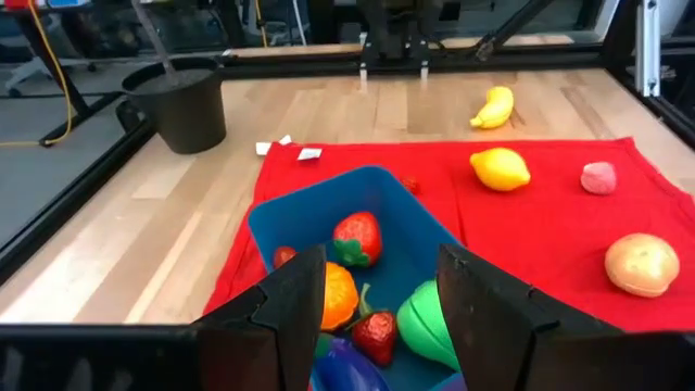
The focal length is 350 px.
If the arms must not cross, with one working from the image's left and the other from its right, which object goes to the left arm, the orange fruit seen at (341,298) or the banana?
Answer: the orange fruit
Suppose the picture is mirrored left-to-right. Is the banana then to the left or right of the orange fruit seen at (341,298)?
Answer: left
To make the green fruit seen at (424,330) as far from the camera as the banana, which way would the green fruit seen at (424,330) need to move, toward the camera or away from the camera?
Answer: away from the camera
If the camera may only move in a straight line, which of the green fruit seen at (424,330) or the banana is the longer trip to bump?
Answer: the banana
